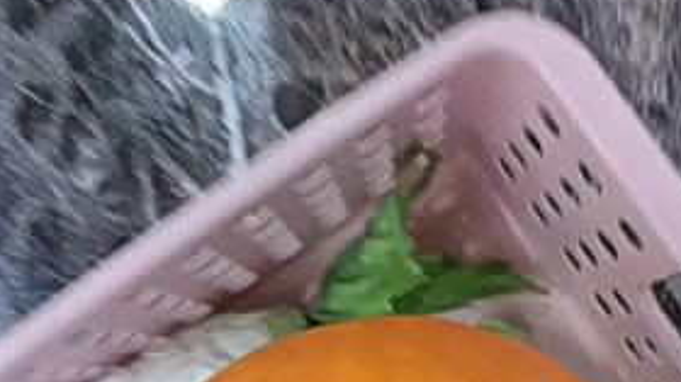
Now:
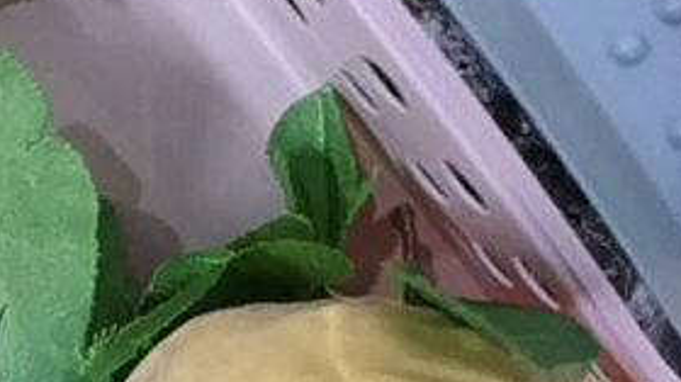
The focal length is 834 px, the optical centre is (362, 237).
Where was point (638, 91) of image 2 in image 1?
out of view
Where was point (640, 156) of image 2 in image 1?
out of view
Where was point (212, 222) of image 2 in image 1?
out of view
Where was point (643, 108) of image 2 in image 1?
out of view
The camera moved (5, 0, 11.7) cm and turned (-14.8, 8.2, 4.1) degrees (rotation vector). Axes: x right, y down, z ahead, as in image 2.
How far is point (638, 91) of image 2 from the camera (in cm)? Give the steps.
Match in image 1: out of view, so can't triangulate
Estimated depth ≈ 4.8 cm
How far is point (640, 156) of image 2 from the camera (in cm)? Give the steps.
Match in image 1: out of view, so can't triangulate
Estimated depth ≈ 4.8 cm
